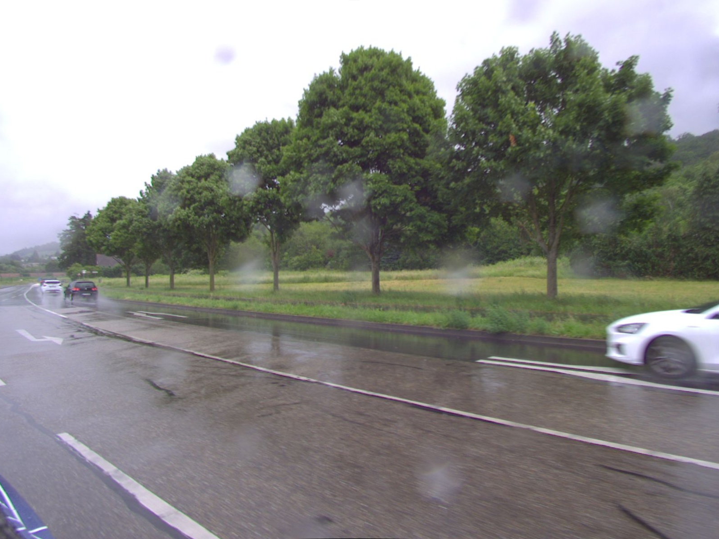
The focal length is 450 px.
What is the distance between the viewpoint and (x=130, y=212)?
51.3 meters

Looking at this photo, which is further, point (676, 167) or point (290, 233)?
point (290, 233)

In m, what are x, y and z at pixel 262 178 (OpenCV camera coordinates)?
(-6.13, -5.59, 28.23)

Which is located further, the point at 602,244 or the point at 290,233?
the point at 602,244

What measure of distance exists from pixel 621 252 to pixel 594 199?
26.0 m

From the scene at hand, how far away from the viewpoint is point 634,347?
9571 millimetres

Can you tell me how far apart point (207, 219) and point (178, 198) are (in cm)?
355

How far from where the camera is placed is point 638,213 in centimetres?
1729

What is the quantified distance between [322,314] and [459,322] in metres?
5.80

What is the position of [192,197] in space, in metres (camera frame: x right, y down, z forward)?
(-13.19, -5.48, 35.26)

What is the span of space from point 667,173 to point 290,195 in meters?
16.3

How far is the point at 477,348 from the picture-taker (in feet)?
40.2

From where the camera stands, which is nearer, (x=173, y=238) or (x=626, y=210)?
(x=626, y=210)

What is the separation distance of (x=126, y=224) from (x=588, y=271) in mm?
47901

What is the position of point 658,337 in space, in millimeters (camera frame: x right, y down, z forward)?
(6409, 1433, 9673)

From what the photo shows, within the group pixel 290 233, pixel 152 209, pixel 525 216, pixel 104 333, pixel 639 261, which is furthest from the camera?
pixel 152 209

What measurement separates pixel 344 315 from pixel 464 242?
11.7 meters

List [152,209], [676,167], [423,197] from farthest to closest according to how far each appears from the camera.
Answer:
[152,209], [423,197], [676,167]

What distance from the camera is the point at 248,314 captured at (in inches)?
770

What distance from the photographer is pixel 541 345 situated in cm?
1074

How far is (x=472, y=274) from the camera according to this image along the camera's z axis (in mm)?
48910

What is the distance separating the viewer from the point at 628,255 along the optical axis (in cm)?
4044

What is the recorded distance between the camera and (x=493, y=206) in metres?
20.8
